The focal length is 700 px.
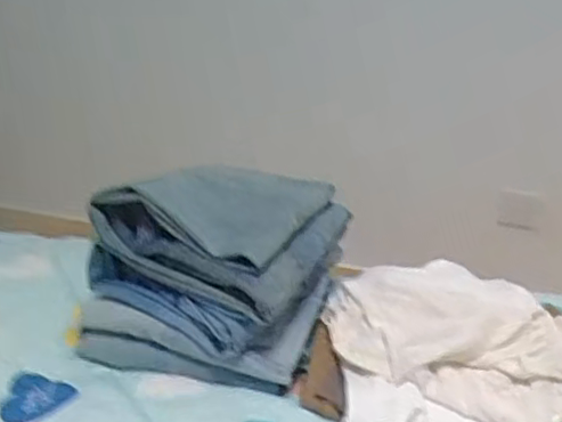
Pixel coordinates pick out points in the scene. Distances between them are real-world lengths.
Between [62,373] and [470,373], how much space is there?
497 millimetres

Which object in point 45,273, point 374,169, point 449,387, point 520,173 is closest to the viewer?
point 449,387

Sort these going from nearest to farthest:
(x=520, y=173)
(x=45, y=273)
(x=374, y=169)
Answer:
(x=45, y=273), (x=374, y=169), (x=520, y=173)

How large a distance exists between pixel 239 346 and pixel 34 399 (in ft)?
0.816

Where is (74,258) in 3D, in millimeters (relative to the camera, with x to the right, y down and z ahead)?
(-306, 70, 1040)

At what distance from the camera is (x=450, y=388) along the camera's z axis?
0.801 m

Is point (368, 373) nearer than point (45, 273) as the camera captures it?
Yes

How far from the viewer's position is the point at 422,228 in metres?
1.512

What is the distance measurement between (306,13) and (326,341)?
0.518m

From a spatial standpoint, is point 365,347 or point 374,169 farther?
point 374,169

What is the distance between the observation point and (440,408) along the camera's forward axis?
2.577ft

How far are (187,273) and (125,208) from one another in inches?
4.48

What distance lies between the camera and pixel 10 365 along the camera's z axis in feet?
2.863

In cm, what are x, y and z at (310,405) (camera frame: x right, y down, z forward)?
(3.4, 22.6, 81.6)

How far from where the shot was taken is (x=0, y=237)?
3.716ft

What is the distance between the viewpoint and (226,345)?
83.4cm

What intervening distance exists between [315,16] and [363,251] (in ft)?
3.605

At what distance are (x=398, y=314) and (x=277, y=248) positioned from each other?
0.544 ft

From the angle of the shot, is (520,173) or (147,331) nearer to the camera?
(147,331)

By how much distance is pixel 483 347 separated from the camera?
2.695 ft

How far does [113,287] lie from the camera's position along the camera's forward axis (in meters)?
0.894

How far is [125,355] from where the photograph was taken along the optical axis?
892mm

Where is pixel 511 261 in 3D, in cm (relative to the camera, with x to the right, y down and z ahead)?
(53.1, 11.7, 162.3)
